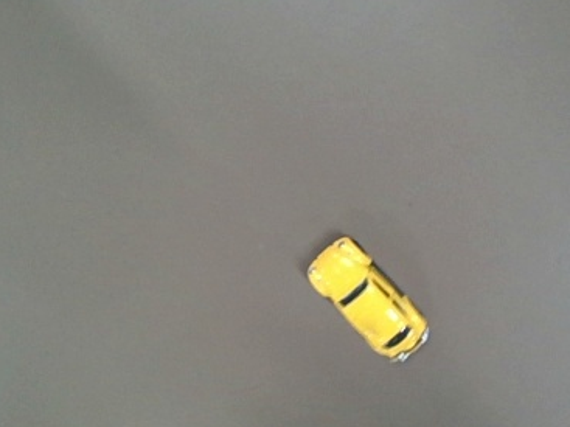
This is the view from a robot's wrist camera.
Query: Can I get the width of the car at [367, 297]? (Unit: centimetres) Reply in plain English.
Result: The width across the car at [367, 297] works out to 4.5 centimetres.
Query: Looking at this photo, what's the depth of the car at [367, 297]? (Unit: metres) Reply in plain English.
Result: In this image, the depth of the car at [367, 297] is roughly 0.460 metres.
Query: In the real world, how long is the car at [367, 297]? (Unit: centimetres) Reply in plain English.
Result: The physical length of the car at [367, 297] comes to roughly 11.0 centimetres.
